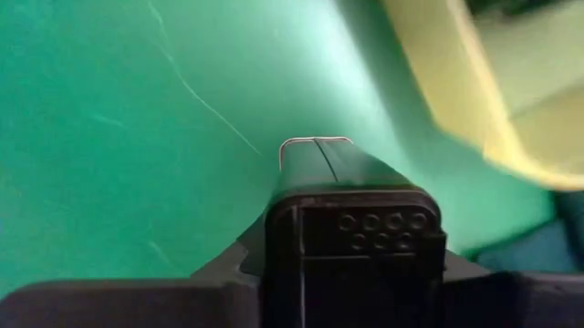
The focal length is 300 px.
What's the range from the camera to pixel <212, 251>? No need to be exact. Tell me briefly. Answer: Maybe 16 cm.
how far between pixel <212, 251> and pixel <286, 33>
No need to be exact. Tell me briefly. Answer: About 12 cm, straight-line.
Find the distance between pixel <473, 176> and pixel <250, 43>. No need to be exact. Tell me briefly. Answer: I get 13 cm.
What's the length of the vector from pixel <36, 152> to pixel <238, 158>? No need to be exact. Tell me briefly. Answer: Best guess: 11 cm.
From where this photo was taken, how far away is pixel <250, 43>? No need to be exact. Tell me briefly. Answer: Somewhere near 14 cm.
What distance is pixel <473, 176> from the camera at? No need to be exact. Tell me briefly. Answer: Estimated at 15 cm.
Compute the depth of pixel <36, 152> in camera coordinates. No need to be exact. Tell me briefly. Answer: Close to 16 cm.
